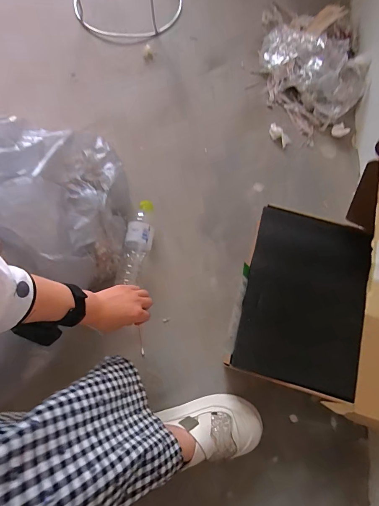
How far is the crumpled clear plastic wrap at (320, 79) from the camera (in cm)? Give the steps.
Endpoints: (259, 60), (364, 86)
Real size ≈ 31.9 cm
Size in pixels = √((364 - 259)² + (86 - 60)²) = 108 px
Focal length ≈ 280 px
Depth = focal length · real size / size in pixels = 280 · 31.9 / 108 = 82.7 cm
